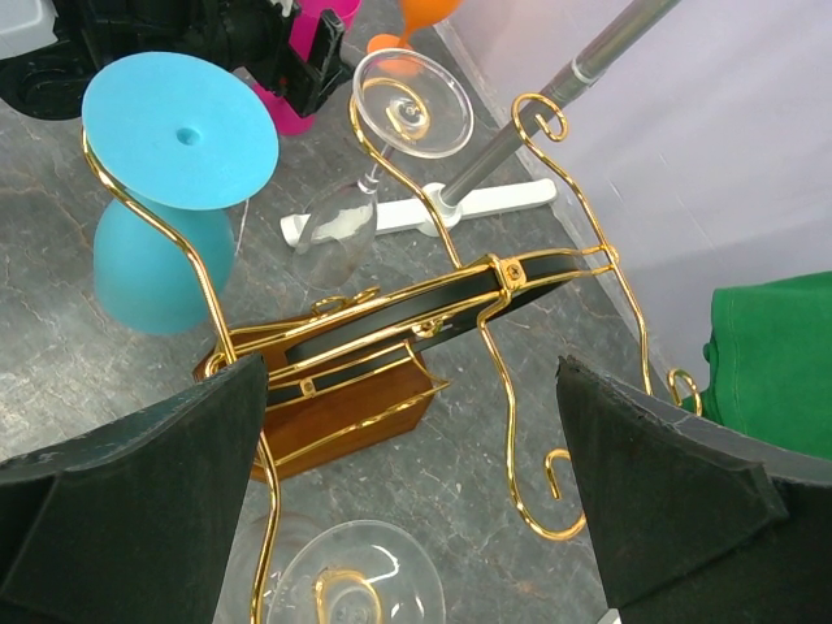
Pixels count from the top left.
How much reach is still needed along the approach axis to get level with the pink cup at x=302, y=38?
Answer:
About 364 mm
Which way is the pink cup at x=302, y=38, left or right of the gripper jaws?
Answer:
Left
